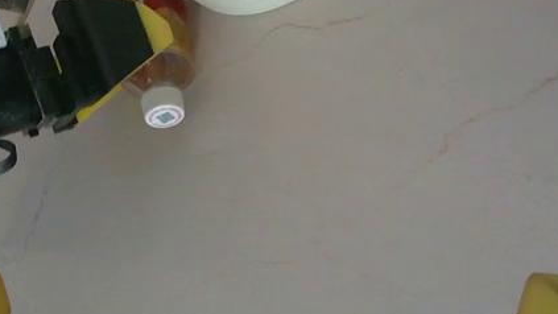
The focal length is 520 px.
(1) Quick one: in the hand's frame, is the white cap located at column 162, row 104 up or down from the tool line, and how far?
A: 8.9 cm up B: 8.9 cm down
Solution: B
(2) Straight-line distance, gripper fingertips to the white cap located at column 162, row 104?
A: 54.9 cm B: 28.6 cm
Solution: B
